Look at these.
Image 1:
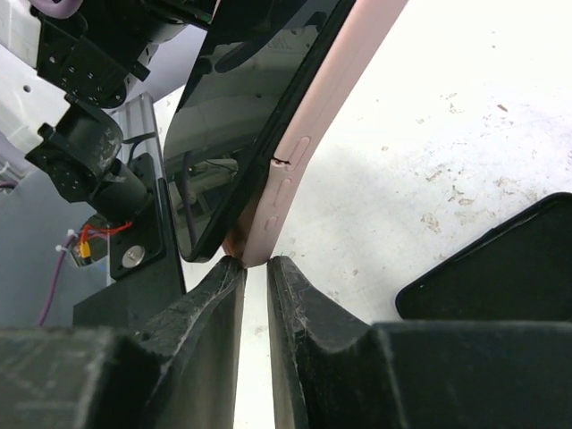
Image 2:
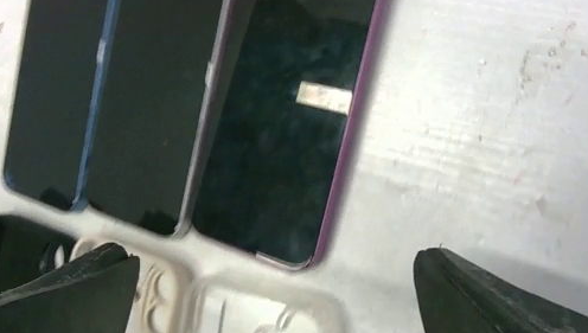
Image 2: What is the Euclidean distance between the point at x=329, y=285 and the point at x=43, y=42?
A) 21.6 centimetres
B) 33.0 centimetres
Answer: A
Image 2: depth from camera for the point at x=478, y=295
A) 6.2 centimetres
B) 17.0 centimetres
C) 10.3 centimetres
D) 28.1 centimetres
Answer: C
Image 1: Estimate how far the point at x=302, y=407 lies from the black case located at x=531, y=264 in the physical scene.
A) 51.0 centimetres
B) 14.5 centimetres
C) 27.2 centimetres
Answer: C
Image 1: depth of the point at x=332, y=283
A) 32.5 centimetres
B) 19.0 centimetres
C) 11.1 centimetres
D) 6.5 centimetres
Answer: A
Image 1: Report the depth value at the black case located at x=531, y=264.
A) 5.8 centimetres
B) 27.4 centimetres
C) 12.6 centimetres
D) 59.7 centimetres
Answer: B
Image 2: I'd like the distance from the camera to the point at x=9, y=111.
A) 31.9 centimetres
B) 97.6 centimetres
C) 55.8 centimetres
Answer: A
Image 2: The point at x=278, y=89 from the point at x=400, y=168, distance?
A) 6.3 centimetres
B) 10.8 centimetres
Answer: A
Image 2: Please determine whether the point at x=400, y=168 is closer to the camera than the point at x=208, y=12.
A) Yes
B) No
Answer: A
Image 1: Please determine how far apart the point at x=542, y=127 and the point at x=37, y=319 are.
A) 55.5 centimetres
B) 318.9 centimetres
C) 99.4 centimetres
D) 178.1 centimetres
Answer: A
